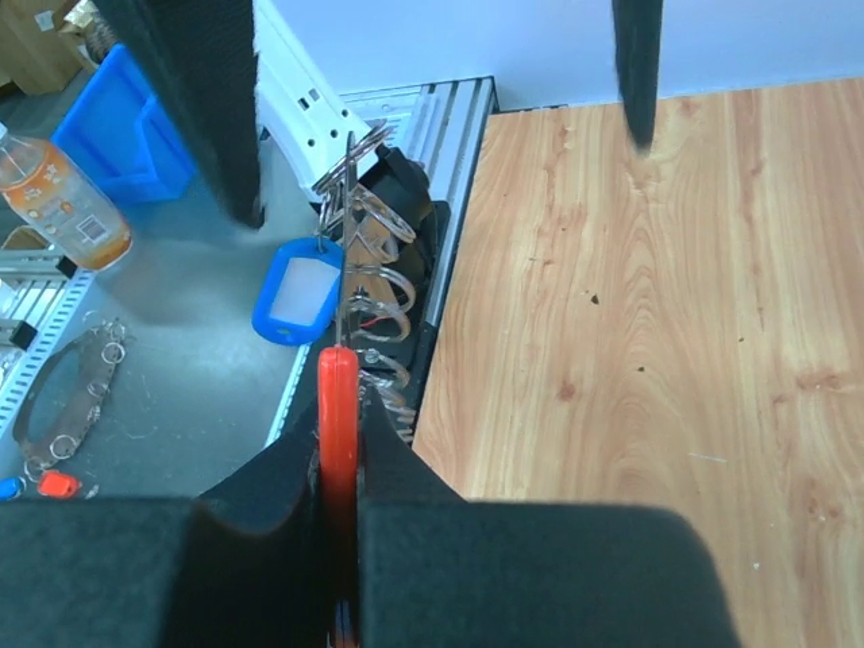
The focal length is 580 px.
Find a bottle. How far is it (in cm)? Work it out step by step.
Position in the image: (51, 195)
Edges: (20, 216), (74, 165)
Size in the image = sqrt((74 - 20)^2 + (216 - 165)^2) = 74 px
Actual size: about 8.3 cm
Depth = focal length * actual size / size in the image = 580 * 8.3 / 74 = 65.1 cm
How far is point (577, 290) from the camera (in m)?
0.50
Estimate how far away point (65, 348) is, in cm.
67.8
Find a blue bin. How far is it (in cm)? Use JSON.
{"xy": [99, 145], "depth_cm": 79.4}
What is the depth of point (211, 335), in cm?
61.3
